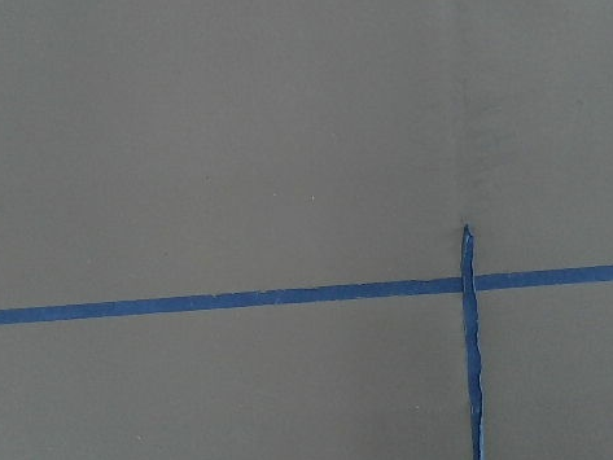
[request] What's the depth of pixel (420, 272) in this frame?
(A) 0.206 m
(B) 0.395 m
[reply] (B)
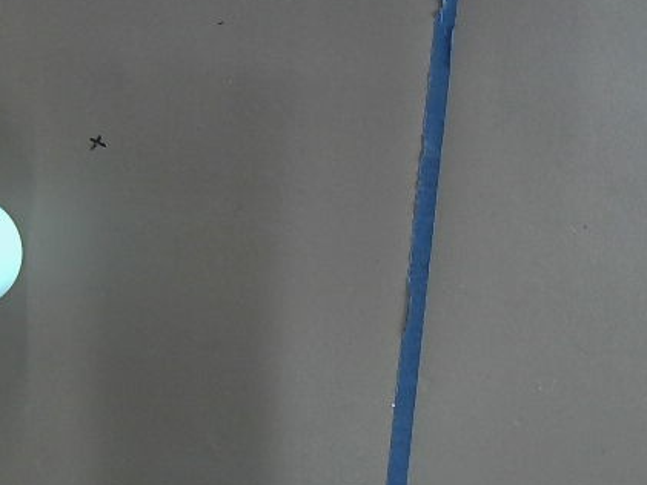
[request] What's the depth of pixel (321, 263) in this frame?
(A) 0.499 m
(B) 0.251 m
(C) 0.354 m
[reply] (C)
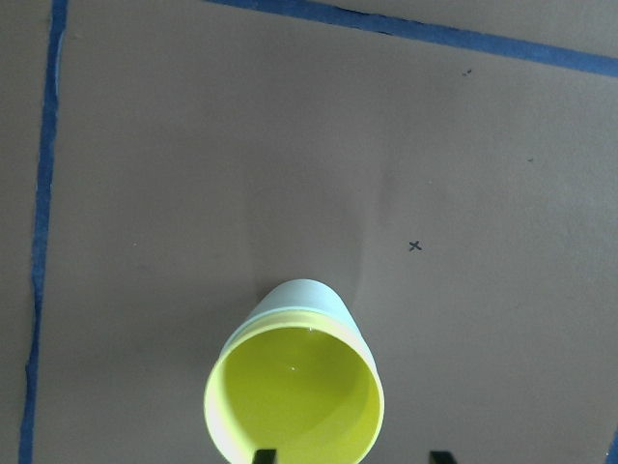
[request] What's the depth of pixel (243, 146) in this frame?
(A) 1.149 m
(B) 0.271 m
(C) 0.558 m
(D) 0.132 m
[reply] (B)
